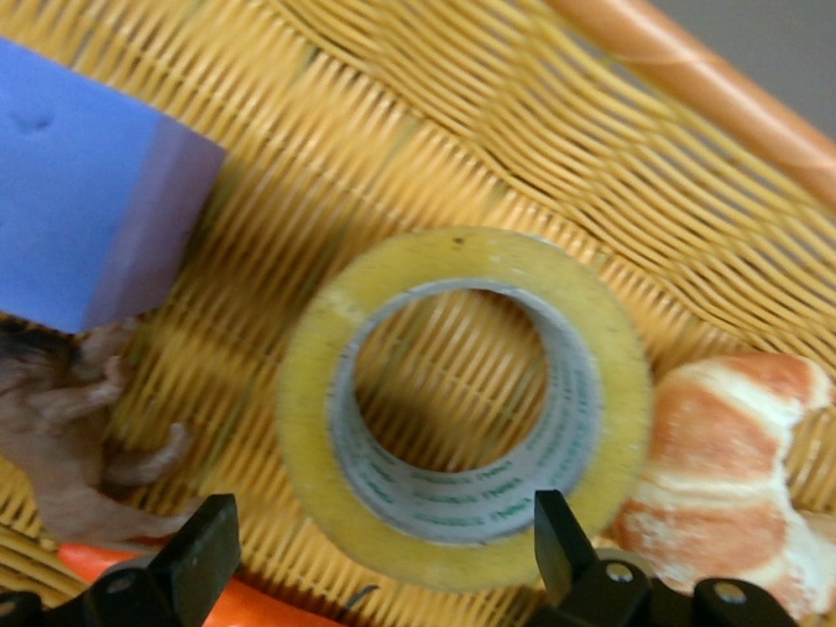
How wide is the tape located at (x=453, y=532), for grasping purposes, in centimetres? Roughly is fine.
Approximately 11cm
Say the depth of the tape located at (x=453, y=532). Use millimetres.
Approximately 161mm
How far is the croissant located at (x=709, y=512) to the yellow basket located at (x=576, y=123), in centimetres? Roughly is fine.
Approximately 13cm
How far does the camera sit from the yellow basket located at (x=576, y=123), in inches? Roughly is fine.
Approximately 6in
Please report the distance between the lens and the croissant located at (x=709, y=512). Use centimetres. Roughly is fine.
Approximately 16cm
